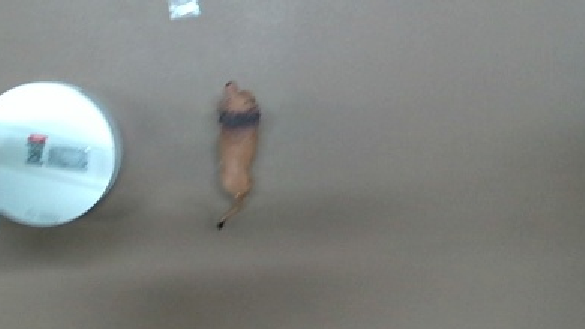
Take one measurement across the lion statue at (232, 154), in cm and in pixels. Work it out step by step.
Actual size: about 3.0 cm
Edge pixels: (218, 154), (255, 154)
Apparent size = 255 - 218 = 37 px
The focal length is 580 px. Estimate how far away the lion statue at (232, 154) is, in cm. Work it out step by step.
Depth = focal length * actual size / apparent size = 580 * 3.0 / 37 = 47.0 cm
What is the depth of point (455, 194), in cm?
52.1
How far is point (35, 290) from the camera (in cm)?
52.0
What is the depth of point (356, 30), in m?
0.505
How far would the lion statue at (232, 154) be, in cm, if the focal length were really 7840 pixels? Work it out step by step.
Depth = focal length * actual size / apparent size = 7840 * 3.0 / 37 = 635.7 cm
